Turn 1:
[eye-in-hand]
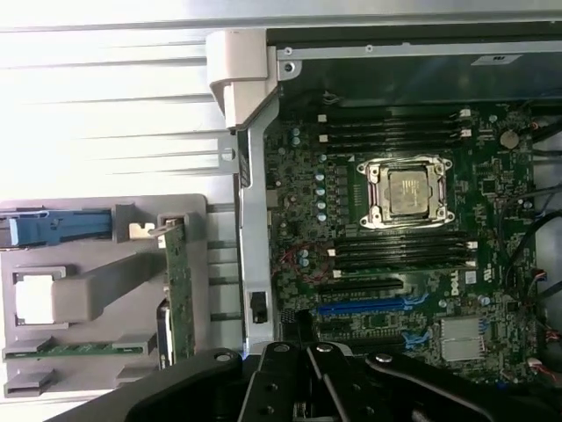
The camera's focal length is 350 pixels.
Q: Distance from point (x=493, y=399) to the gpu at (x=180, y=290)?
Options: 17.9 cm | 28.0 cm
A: 28.0 cm
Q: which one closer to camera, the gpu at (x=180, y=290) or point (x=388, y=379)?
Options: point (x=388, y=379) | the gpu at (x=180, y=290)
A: point (x=388, y=379)
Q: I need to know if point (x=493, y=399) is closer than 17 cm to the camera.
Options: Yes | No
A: Yes
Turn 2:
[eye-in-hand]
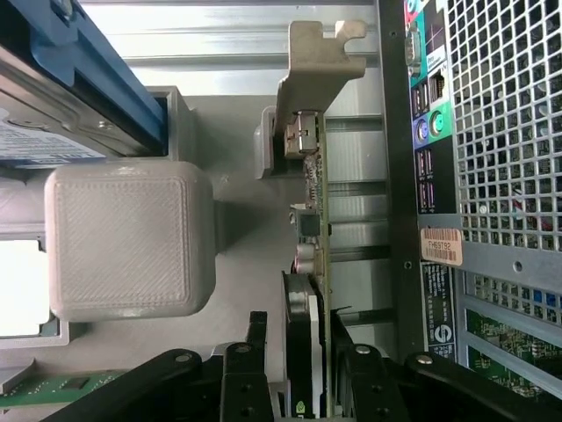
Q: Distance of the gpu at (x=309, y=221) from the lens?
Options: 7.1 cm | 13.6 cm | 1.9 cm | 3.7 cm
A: 13.6 cm
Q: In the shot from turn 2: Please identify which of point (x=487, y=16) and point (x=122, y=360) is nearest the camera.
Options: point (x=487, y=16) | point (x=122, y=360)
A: point (x=487, y=16)
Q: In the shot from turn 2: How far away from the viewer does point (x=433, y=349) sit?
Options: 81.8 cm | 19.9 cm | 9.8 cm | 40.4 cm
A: 19.9 cm
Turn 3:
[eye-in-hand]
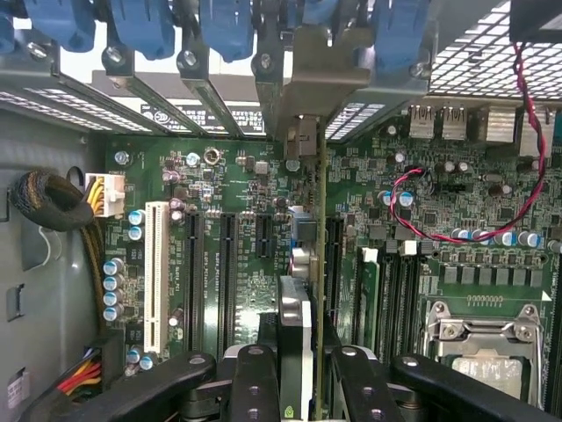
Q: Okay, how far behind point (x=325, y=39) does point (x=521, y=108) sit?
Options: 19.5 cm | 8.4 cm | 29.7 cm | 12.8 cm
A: 8.4 cm
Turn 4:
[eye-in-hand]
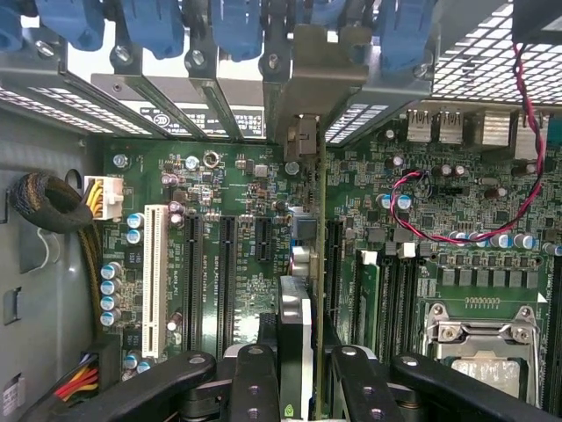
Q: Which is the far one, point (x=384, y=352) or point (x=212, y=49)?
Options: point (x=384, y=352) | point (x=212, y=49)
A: point (x=384, y=352)
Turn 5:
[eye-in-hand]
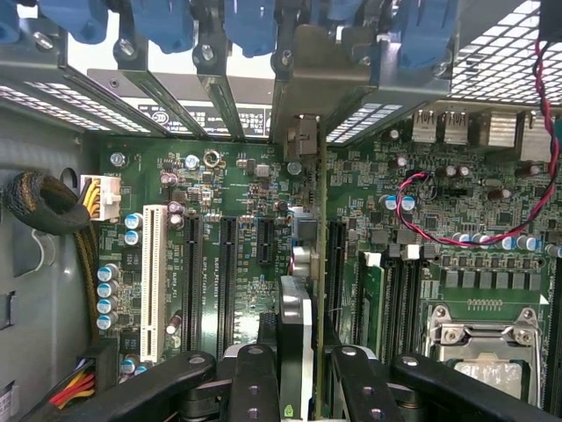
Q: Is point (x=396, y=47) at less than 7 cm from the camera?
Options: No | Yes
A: No
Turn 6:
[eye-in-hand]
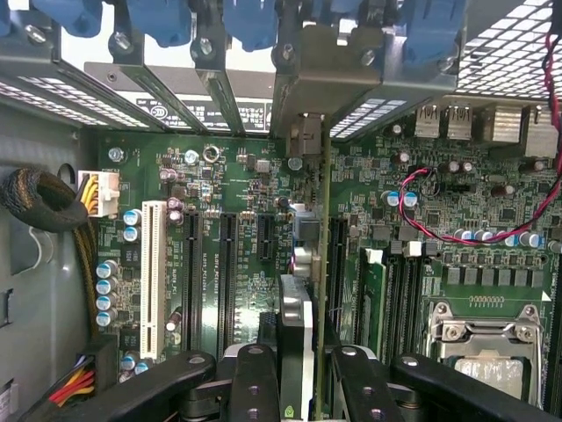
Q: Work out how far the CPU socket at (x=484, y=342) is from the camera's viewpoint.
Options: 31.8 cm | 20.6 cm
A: 20.6 cm
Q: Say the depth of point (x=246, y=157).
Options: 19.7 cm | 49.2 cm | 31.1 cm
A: 19.7 cm
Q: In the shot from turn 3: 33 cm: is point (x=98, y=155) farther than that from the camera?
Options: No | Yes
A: No
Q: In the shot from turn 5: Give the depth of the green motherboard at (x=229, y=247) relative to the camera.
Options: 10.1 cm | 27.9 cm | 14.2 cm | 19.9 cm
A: 19.9 cm
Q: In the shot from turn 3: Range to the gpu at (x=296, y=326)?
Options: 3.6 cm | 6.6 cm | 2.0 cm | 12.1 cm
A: 12.1 cm
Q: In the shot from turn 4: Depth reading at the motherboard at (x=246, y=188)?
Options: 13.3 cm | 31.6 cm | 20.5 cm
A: 20.5 cm
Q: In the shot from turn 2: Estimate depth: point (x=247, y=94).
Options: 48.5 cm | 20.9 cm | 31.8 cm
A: 20.9 cm
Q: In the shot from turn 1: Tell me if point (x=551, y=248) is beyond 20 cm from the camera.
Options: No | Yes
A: Yes
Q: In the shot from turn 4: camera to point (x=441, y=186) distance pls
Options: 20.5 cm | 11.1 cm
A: 20.5 cm
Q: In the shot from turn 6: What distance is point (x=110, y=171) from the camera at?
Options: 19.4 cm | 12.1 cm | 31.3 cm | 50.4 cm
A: 19.4 cm
